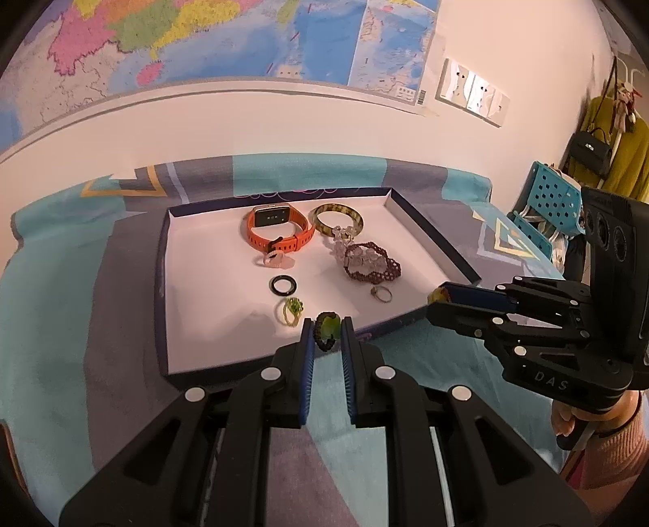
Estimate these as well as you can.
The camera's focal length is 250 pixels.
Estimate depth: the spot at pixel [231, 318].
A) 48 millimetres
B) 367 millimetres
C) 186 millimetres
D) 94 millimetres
C) 186 millimetres
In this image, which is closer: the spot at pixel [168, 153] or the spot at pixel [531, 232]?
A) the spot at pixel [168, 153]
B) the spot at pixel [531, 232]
A) the spot at pixel [168, 153]
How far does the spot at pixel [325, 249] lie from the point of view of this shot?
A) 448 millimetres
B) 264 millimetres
B) 264 millimetres
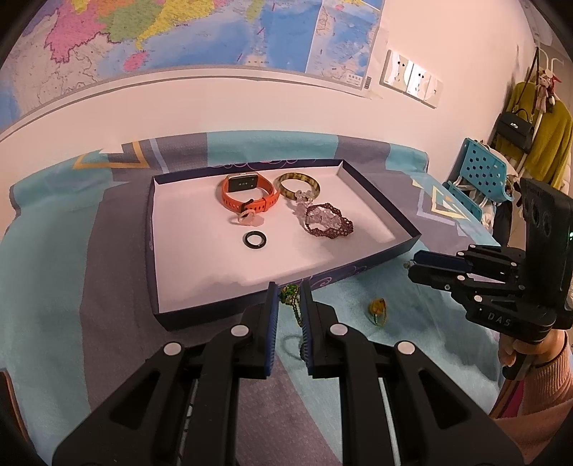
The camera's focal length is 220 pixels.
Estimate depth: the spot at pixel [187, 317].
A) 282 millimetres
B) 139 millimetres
B) 139 millimetres
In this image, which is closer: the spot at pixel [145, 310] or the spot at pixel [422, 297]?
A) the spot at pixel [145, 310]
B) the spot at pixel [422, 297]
A) the spot at pixel [145, 310]
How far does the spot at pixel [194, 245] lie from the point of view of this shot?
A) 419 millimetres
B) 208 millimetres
B) 208 millimetres
